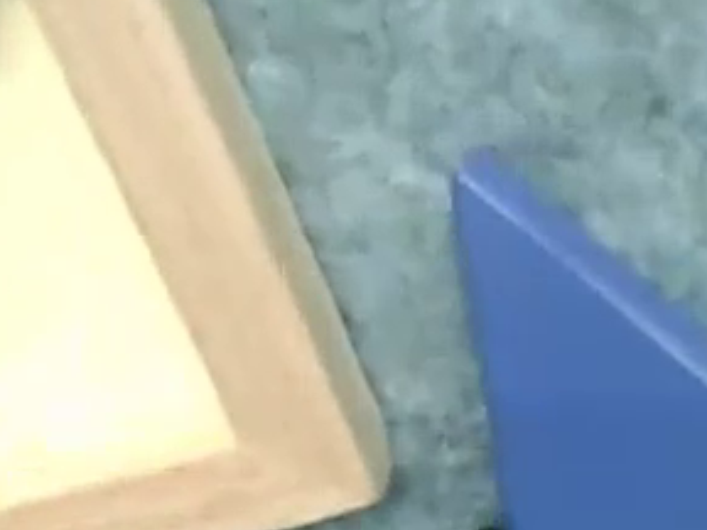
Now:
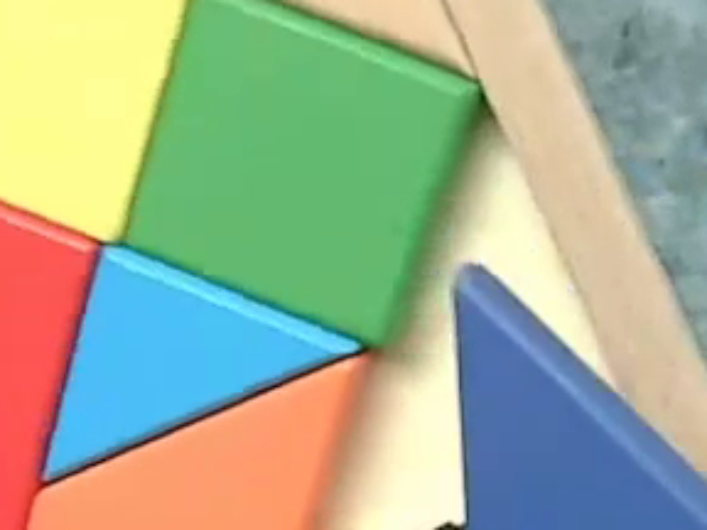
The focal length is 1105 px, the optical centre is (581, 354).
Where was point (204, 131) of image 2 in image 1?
out of view
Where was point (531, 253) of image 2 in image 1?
[58, 125]
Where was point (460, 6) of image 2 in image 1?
out of view
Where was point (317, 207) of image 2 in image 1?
out of view
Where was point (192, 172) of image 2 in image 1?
out of view
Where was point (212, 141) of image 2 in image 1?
out of view
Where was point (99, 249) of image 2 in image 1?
out of view
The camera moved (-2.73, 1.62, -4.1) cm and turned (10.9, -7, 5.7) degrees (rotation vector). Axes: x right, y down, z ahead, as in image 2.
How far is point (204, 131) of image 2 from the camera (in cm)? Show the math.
Match in image 1: out of view, so can't triangulate
Depth by eye ≈ 14.1 cm
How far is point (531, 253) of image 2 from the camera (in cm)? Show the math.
Match in image 1: (58, 125)
Lens distortion: small
With the camera's turn undone = (58, 125) rotated by (-10.9, 7, -5.7) degrees = (213, 387)
Shift in x = 213 - 531 = -318 px
Pixels from centre = 213 - 581 = -368 px
Depth = (focal length · move right - pixels from centre · move ahead) / shift = (1105 · (-2.73) - (-368) · (-4.1)) / (-318) = (-3016.65 - 1508.8) / (-318) = -4525.45 / (-318) = 14.2 cm
